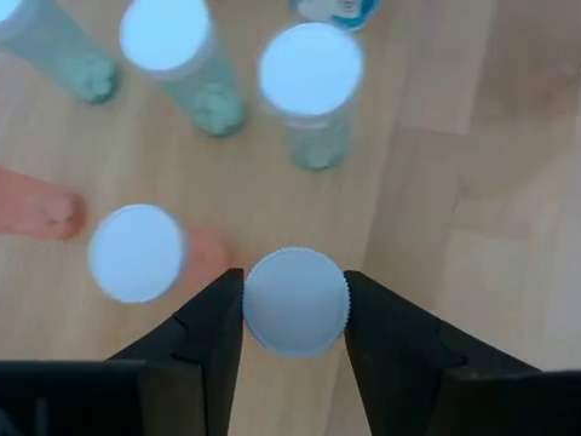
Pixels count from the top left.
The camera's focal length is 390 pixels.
Q: Roughly how far is the surface at <309, 307> from the surface at <170, 270> in the actual scene, in centimeters? A rough figure will do.
A: 4
Q: For this image, is the white cap at pixel <295, 300> less than 14 centimetres away from the camera? Return a boolean.
A: True
Q: The surface at <476, 218> closer than the surface at <309, 307>? Return a boolean.
A: False
Q: Depth reading at the surface at <226, 273>, in centimeters? A rough figure will do.
A: 10
Q: Find the distance between the white cap at pixel <295, 300> and the surface at <70, 198>. In centimeters, please. A rough figure will do.
A: 12
Q: Give the depth of the surface at <70, 198> relative to the camera. In centimeters, please. A rough figure will do.
A: 16
Q: From where the camera sits, does the surface at <23, 211> lie nearer than the surface at <271, 317>? Return a boolean.
A: False
